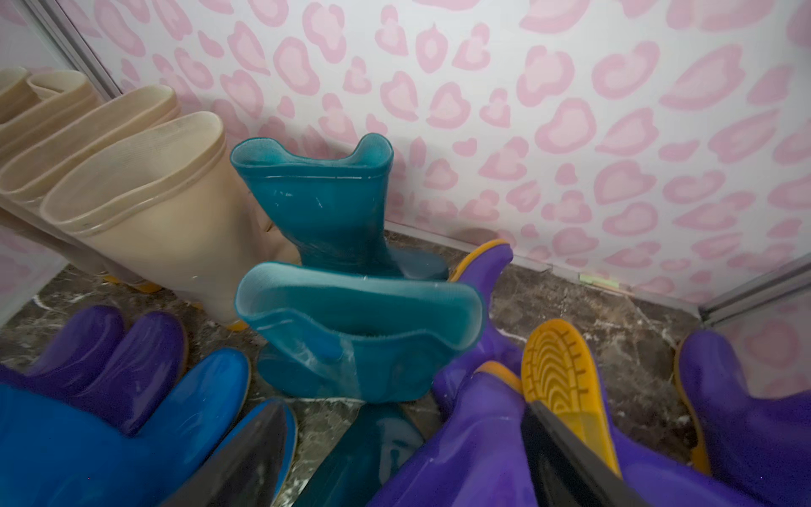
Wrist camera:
Relative to the gripper, the toppled teal boot seen at <361, 361> is on the left.
The lateral shift required before the jaws line up with the purple boot seen at <480, 268> is 0.118 m to the right.
Along the tool axis, the toppled teal boot seen at <361, 361> sits beyond the tool tip by 0.088 m.
